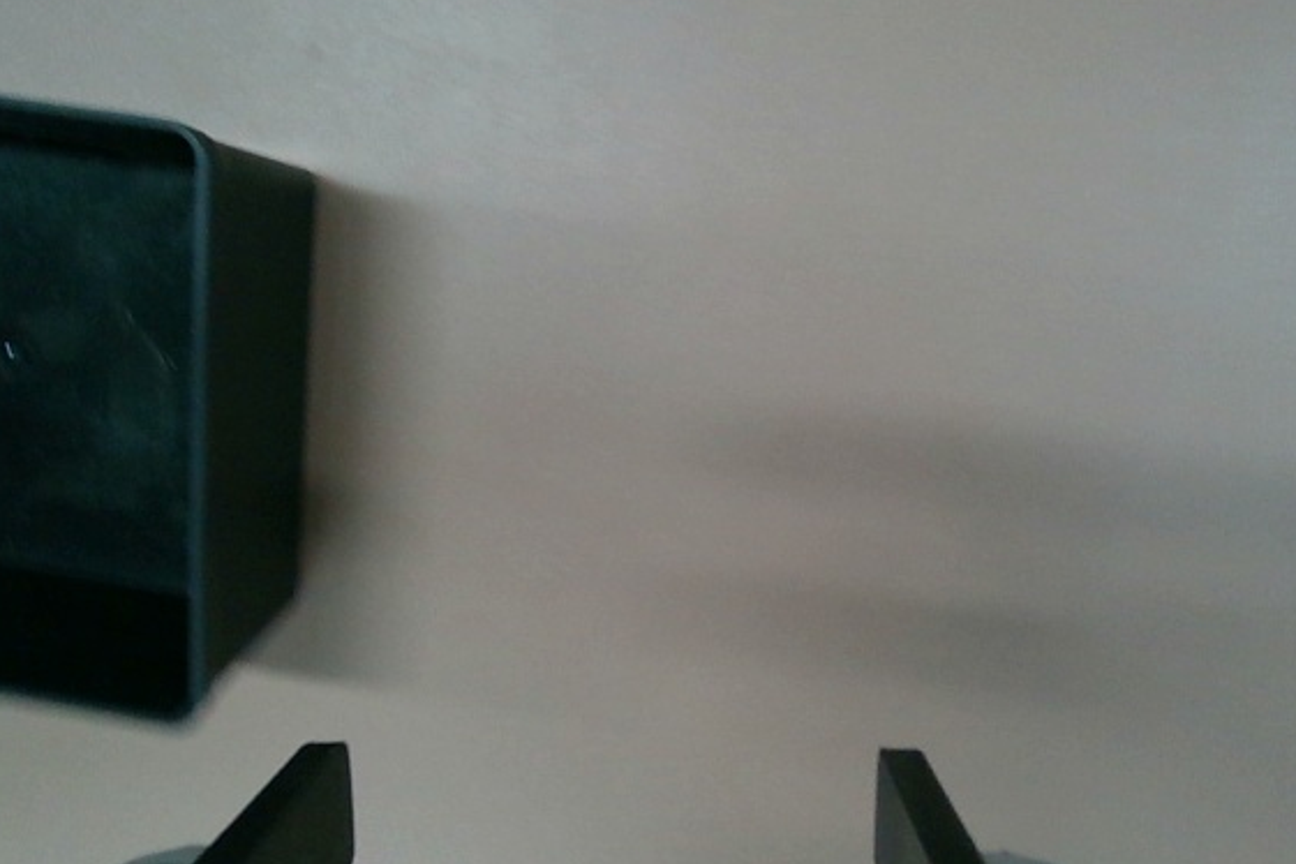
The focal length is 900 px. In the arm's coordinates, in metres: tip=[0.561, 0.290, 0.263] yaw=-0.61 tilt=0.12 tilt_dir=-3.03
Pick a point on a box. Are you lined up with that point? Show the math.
Box: at (125, 257)
Where the gripper would land: (706, 462)
Gap right in the image ≈ -0.278 m
Gap up in the image ≈ 0.099 m
Image right, in the arm's axes = (cos(yaw), sin(yaw)) = (cos(-0.61), sin(-0.61)) = (0.820, -0.573)
Image up, in the arm's axes = (-sin(yaw), cos(yaw)) = (0.573, 0.820)
Move = gap right × image right + gap up × image up = -0.278 × (0.820, -0.573) + 0.099 × (0.573, 0.820) = (-0.171, 0.240) m
Target = tip + move = (0.561, 0.290) + (-0.171, 0.240) = (0.390, 0.530) m
Distance to move = √((-0.171)² + 0.240²) = 0.295 m
Lined up (within 0.02 m)? 0.295 ≥ 0.02, so no
